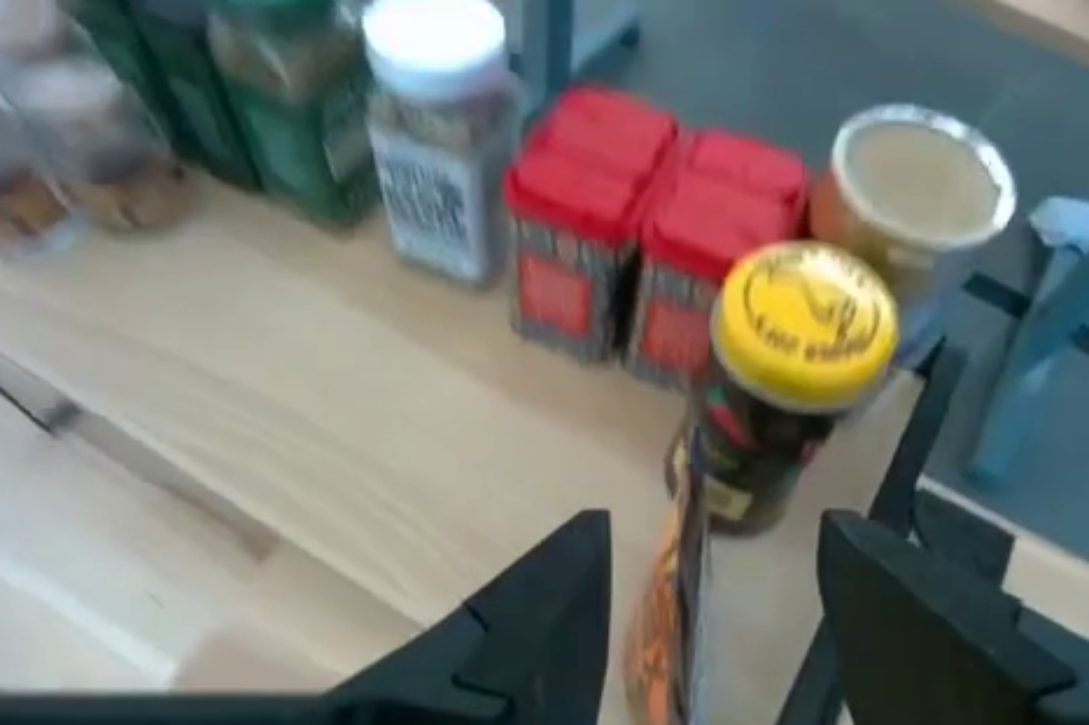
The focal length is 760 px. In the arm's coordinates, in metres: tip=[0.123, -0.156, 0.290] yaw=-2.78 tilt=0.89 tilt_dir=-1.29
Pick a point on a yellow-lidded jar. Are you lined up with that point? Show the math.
Yellow-lidded jar: at (805, 334)
Going straight down, the gripper lands at: (635, 713)
Error right in the image: about 0.035 m
Error up in the image: about 0.078 m
Image right, in the arm's axes = (cos(yaw), sin(yaw)) = (cos(-2.78), sin(-2.78)) = (-0.935, -0.354)
Image up, in the arm's axes = (-sin(yaw), cos(yaw)) = (0.354, -0.935)
Move = error right * image right + error up * image up = 0.035 * (-0.935, -0.354) + 0.078 * (0.354, -0.935) = (-0.005, -0.085) m
New position = tip + move = (0.123, -0.156) + (-0.005, -0.085) = (0.118, -0.241) m
Length of the move = sqrt((-0.005)^2 + (-0.085)^2) = 0.085 m
Lined up (within 0.02 m)? 0.085 >= 0.02, so no
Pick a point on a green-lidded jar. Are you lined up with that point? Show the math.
Green-lidded jar: at (287, 40)
Going straight down, the gripper lands at: (635, 713)
Error right in the image: about -0.127 m
Error up in the image: about 0.192 m
Image right, in the arm's axes = (cos(yaw), sin(yaw)) = (cos(-2.78), sin(-2.78)) = (-0.935, -0.354)
Image up, in the arm's axes = (-sin(yaw), cos(yaw)) = (0.354, -0.935)
Move = error right * image right + error up * image up = -0.127 * (-0.935, -0.354) + 0.192 * (0.354, -0.935) = (0.187, -0.135) m
New position = tip + move = (0.123, -0.156) + (0.187, -0.135) = (0.310, -0.291) m
Length of the move = sqrt(0.187^2 + (-0.135)^2) = 0.231 m
Lined up (within 0.02 m)? 0.231 >= 0.02, so no
